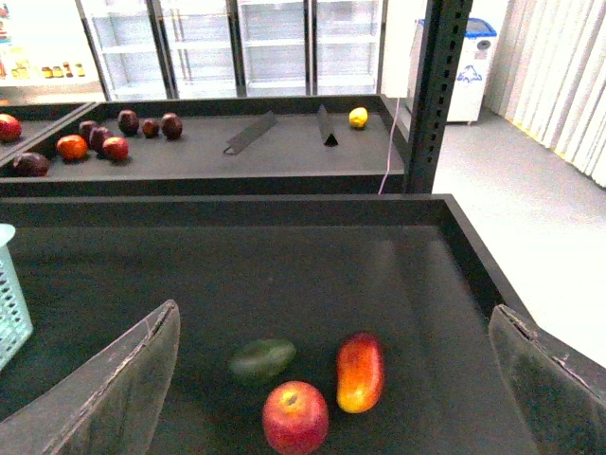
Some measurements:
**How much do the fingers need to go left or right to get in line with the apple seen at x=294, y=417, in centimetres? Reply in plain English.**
For the fingers to line up with the apple seen at x=294, y=417, the hand should shift 1.8cm left.

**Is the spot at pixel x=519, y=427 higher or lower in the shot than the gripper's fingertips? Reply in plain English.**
The spot at pixel x=519, y=427 is lower in the shot.

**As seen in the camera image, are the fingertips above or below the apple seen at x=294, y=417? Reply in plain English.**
In the camera image, the fingertips are above the apple seen at x=294, y=417.

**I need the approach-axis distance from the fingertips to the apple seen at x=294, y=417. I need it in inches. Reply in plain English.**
Only counting the approach direction, the apple seen at x=294, y=417 is forward of the fingertip plane by 7.6in.

